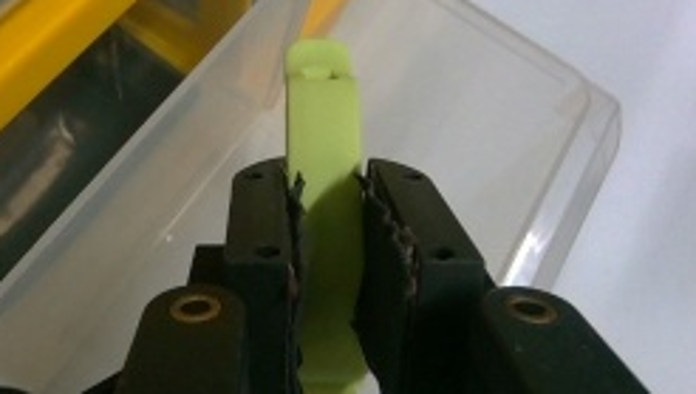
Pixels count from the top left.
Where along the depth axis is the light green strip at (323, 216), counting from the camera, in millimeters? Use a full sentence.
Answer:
The light green strip at (323, 216) sits 94 mm from the camera.
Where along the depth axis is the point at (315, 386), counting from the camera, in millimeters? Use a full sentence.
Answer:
The point at (315, 386) sits 94 mm from the camera.
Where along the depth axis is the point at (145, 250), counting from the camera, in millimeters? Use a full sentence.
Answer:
The point at (145, 250) sits 195 mm from the camera.
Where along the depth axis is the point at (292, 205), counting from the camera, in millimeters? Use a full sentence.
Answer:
The point at (292, 205) sits 93 mm from the camera.
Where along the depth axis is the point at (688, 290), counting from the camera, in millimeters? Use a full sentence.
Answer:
The point at (688, 290) sits 249 mm from the camera.
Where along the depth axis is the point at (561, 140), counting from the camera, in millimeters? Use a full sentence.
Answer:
The point at (561, 140) sits 131 mm from the camera.
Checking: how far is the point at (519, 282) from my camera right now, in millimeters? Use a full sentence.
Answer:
From the viewpoint of this photo, the point at (519, 282) is 104 mm away.
